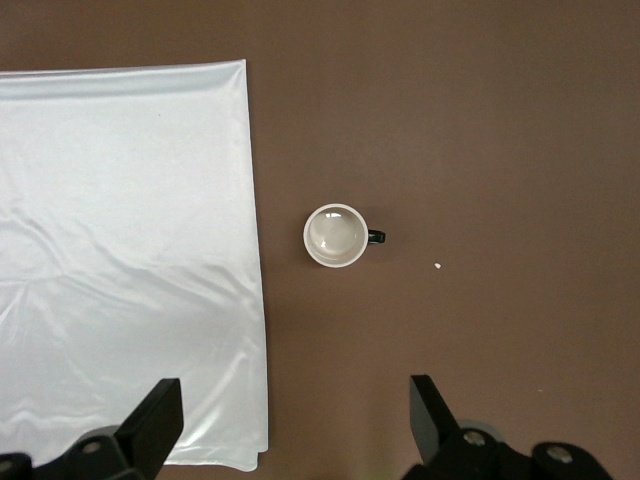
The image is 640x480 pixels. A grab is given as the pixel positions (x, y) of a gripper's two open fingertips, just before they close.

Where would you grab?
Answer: [[344, 237], [373, 247]]

